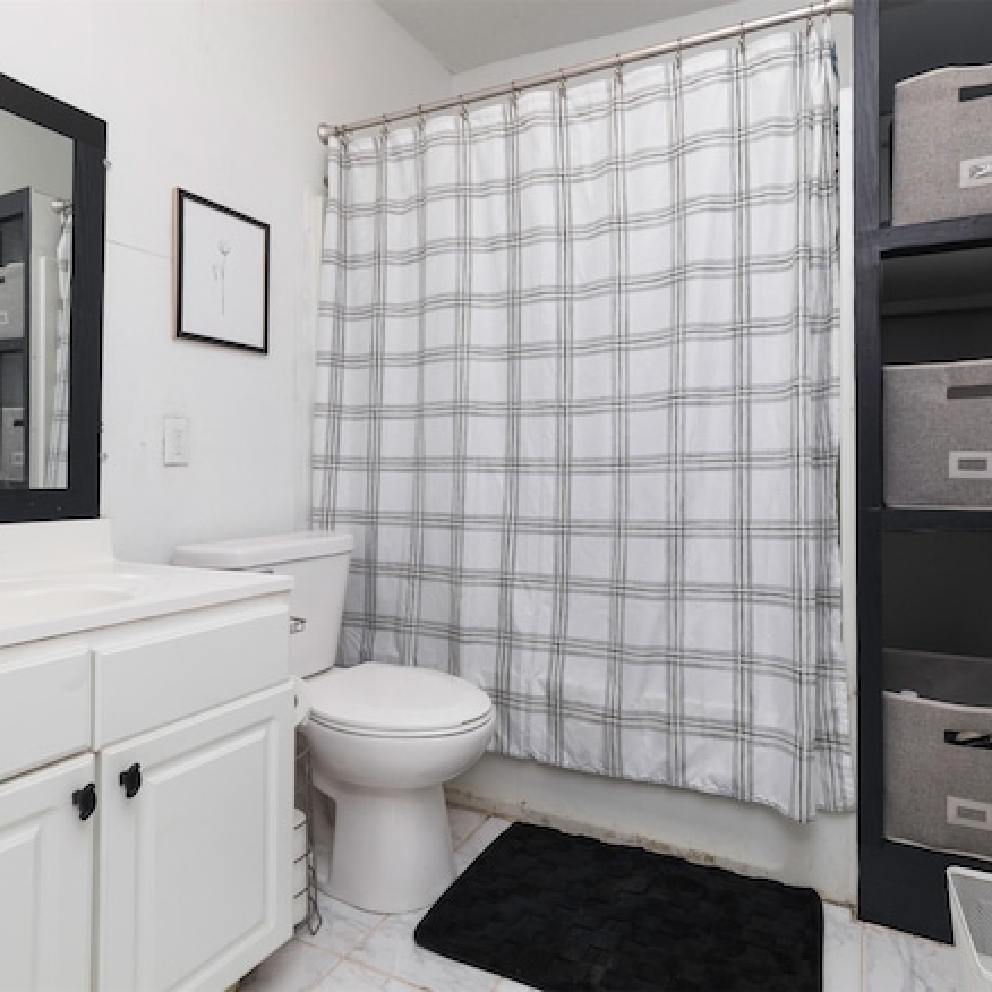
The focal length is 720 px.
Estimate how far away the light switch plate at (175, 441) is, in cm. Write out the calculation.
Edges: (175, 415), (175, 467)
True span ≈ 12.8 cm
Span in pixels = 467 - 415 = 52 px
Depth = focal length × true span / span in pixels = 720 × 12.8 / 52 = 177.2 cm
